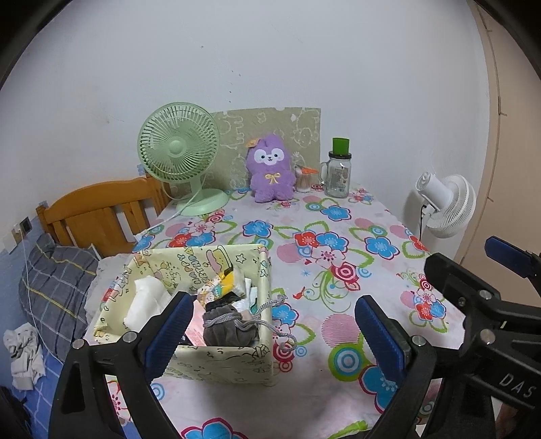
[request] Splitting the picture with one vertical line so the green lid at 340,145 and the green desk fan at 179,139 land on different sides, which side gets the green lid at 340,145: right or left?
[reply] Right
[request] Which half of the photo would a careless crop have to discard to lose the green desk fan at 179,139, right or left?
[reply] Left
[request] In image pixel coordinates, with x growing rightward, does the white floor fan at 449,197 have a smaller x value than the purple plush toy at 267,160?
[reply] No
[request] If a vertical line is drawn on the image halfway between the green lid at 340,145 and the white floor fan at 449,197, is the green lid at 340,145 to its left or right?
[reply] Left
